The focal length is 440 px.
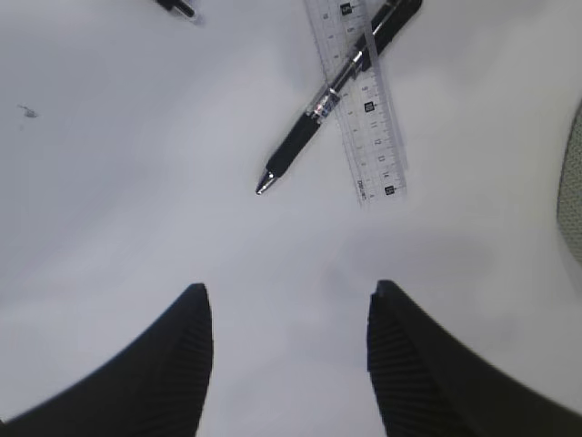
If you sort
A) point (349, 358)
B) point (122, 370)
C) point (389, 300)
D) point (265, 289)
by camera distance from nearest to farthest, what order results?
point (122, 370), point (389, 300), point (265, 289), point (349, 358)

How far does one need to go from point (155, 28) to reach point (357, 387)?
0.947 feet

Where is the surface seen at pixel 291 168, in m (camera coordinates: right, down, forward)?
(-0.001, -0.019, 0.263)

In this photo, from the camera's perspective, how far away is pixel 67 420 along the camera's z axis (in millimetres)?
62

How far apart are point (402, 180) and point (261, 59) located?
0.343 feet

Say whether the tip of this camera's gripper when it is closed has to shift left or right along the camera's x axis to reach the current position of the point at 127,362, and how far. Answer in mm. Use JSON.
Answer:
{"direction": "left", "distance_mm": 28}

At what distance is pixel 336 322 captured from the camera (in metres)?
0.319

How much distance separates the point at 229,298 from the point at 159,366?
8.70 inches

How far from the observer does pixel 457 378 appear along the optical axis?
7.5cm

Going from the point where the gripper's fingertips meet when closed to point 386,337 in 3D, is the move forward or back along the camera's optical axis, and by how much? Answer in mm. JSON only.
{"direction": "back", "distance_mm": 18}

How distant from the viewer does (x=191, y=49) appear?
0.227 metres

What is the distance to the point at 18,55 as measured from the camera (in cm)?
21.6

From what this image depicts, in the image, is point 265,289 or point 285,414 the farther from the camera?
point 285,414

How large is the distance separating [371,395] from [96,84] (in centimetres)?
29.7

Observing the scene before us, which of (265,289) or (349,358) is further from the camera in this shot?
(349,358)

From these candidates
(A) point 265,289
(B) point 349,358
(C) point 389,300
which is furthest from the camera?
(B) point 349,358

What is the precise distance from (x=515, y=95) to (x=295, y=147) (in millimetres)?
136

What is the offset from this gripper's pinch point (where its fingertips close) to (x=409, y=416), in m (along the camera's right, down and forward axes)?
(0.024, 0.017, -0.033)

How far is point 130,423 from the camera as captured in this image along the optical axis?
2.42 inches

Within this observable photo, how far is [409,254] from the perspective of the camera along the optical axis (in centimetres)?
30.4

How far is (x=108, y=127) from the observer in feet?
0.775

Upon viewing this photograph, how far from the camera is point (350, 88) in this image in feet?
0.794

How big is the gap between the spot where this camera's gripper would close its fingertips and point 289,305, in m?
0.190

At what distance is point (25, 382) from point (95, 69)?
0.701ft

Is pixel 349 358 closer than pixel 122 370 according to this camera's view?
No

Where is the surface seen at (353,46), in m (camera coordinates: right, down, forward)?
(0.032, -0.081, 0.237)

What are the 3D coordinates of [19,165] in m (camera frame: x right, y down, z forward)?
(-0.144, -0.019, 0.237)
